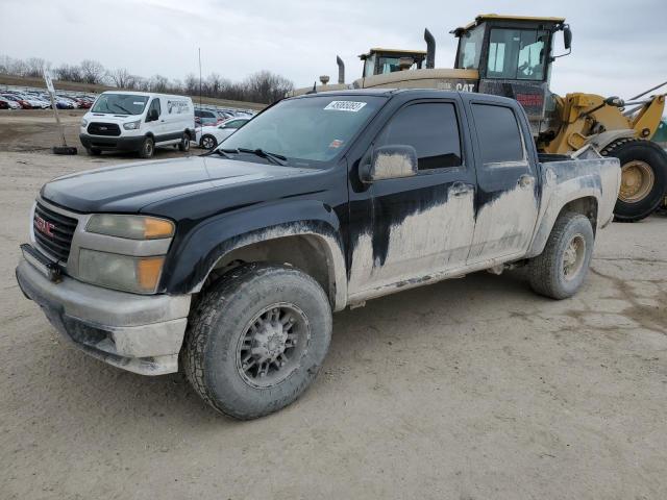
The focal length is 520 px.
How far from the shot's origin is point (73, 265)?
8.47 feet

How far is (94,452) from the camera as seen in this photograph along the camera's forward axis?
2.50 meters

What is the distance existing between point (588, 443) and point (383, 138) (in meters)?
2.06

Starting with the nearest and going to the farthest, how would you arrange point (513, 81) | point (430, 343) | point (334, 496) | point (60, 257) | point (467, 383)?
point (334, 496), point (60, 257), point (467, 383), point (430, 343), point (513, 81)

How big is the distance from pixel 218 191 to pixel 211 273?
0.52m

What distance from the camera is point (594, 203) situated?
5.04 metres

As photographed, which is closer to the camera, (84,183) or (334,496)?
(334,496)

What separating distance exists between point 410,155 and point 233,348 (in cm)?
150

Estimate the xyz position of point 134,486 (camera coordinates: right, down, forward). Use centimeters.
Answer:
(-88, 105, 228)

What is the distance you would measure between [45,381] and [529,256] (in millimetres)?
3754

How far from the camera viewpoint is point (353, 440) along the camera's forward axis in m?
2.63

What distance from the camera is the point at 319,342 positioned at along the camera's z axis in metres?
2.99

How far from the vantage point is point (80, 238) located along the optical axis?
253 centimetres

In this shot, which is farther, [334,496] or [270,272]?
[270,272]

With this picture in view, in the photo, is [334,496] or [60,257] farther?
[60,257]

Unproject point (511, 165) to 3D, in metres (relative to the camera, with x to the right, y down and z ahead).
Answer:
(1.39, -0.66, 4.03)

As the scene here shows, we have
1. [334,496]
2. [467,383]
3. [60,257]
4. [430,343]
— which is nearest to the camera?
[334,496]

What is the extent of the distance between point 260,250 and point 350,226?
565 millimetres

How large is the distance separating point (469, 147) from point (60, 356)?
10.3 ft

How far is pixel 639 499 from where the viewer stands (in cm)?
226

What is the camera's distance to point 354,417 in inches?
112

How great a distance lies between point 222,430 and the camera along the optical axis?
2.72 metres

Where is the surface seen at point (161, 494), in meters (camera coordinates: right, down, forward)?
(-0.75, 1.06, 2.24)
